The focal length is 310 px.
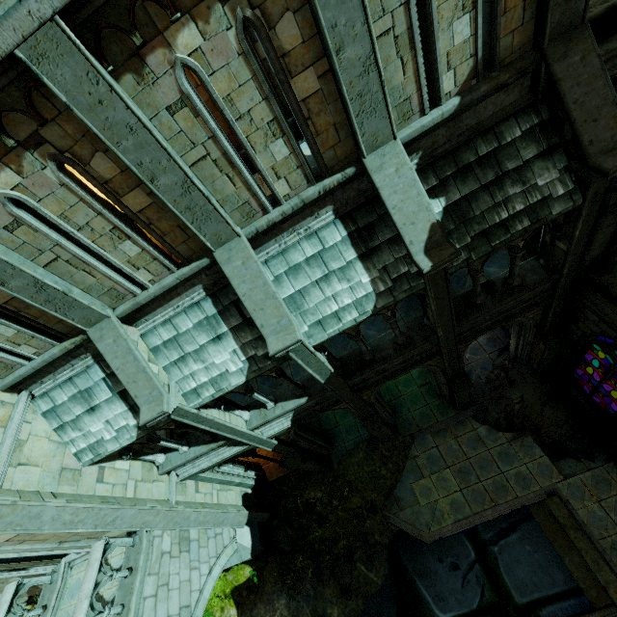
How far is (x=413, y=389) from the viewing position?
44.8ft

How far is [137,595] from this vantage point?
7582 millimetres

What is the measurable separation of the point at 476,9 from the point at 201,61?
3.98m

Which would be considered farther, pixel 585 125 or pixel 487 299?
pixel 487 299

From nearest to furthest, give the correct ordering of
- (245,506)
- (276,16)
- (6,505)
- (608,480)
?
(276,16) → (6,505) → (608,480) → (245,506)

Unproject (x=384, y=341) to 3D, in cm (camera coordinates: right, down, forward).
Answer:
(212, 93, 862)

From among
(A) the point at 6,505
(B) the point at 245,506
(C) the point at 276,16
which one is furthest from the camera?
(B) the point at 245,506

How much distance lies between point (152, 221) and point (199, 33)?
9.16 ft

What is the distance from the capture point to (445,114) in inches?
207

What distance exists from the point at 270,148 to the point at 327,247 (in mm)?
2099

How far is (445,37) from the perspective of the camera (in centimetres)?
461

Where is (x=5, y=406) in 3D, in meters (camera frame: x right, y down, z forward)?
(-6.88, 2.22, 7.00)

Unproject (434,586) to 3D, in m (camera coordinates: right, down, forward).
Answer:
(4.28, 9.45, 10.48)

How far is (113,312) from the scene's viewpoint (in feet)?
20.8

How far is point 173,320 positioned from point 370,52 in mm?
5993

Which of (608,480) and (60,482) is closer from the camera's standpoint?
(60,482)

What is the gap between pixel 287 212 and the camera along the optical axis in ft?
18.9

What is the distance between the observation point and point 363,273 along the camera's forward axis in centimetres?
635

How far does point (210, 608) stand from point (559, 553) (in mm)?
12722

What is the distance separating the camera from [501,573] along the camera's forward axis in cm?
998

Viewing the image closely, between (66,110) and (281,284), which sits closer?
(66,110)

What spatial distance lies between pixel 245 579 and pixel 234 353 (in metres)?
11.2

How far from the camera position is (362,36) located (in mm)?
4113
